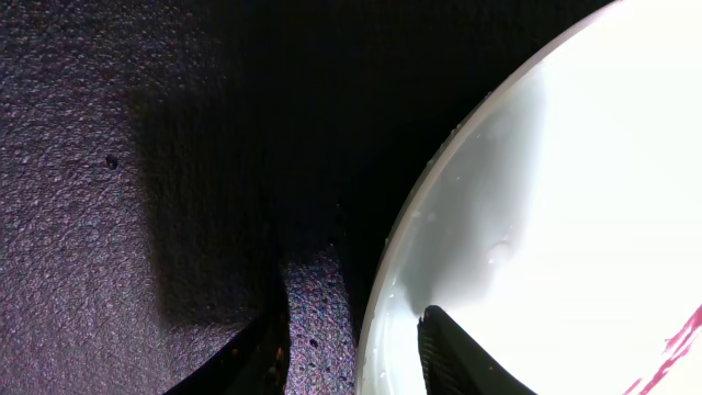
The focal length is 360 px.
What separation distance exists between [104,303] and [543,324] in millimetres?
125

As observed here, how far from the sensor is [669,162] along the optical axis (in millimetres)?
105

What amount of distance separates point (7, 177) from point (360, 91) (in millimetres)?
79

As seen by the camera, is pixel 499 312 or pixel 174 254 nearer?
pixel 174 254

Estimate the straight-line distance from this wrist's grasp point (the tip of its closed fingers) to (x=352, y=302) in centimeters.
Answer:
0.7

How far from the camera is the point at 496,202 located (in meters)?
0.10

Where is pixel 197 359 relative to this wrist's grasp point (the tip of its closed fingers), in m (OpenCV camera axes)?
(-0.041, 0.010, 0.000)

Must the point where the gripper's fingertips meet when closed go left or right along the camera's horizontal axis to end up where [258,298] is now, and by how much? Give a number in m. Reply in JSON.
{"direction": "left", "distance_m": 0.025}

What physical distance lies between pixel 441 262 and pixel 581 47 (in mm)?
66

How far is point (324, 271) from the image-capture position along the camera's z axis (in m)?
0.10

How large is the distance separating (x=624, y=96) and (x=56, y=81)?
137 millimetres

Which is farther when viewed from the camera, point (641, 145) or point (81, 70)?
point (641, 145)

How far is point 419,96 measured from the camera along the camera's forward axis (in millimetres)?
88

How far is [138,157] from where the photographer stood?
0.08m

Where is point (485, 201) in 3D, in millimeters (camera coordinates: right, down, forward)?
(35, 1, 96)

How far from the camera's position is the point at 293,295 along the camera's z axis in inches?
3.78

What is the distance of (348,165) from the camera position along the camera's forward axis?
0.09 meters

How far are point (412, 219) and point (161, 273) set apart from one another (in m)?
0.06

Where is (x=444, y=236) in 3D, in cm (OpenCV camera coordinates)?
(2.4, 1.0, 9.6)

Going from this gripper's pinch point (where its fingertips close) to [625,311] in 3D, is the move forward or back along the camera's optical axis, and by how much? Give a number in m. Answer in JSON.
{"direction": "forward", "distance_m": 0.023}

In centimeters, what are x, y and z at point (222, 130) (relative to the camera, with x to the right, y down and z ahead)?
(-3.0, -1.6, 8.1)

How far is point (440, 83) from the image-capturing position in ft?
0.29

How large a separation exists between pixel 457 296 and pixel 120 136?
0.09 m

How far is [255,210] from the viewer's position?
88mm
